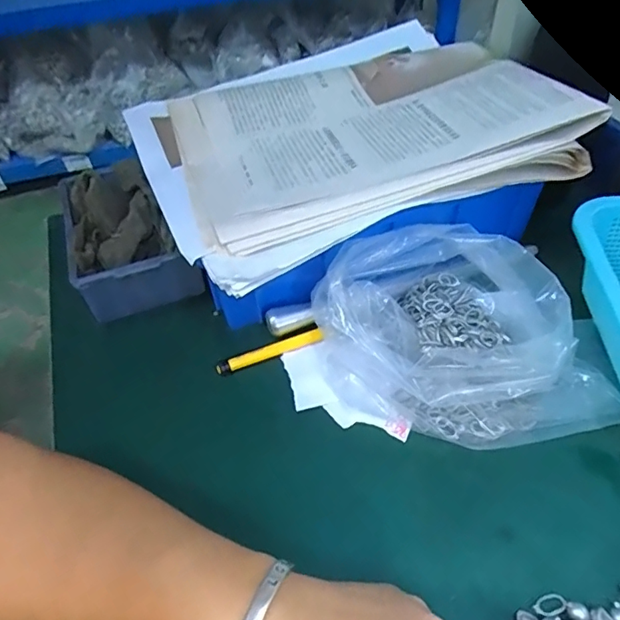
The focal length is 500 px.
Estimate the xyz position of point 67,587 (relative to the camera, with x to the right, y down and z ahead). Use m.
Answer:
(-0.102, 0.117, 0.211)

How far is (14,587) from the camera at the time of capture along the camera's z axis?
8.36 inches

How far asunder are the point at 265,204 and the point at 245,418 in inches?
5.79

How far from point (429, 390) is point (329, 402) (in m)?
0.068

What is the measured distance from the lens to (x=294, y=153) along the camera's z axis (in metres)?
0.373

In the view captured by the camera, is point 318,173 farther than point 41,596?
Yes

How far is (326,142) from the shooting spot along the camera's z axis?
37.7cm

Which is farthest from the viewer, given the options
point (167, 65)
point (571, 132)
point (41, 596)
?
point (167, 65)

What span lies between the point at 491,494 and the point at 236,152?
0.293 m

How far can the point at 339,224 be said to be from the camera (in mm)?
314

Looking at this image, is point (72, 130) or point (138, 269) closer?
point (138, 269)

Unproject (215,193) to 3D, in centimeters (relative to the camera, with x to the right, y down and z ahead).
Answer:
(-6.5, -7.9, 34.4)

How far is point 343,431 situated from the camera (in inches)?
13.30

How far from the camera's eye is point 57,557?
0.217 m

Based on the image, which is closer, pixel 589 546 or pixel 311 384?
pixel 589 546

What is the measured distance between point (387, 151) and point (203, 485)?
0.861 feet

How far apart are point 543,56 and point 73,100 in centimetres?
180.2

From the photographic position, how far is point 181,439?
13.84 inches

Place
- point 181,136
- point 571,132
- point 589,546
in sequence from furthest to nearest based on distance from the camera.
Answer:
1. point 181,136
2. point 571,132
3. point 589,546

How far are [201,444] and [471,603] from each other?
0.630ft

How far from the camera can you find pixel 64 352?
389 millimetres

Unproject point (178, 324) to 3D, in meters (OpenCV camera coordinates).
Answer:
(-0.102, 0.012, 0.391)

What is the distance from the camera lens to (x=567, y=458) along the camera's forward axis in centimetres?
31.9
